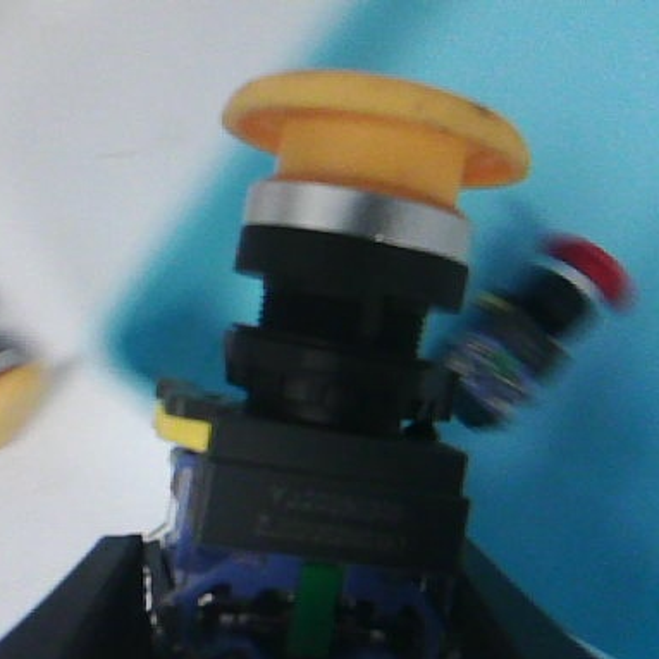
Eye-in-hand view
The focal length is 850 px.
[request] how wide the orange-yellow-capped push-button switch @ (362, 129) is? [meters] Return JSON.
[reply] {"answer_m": 0.012}
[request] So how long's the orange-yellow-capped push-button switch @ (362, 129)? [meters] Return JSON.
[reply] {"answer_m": 0.038}
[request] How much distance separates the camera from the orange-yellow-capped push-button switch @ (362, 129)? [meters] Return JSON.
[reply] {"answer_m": 0.097}
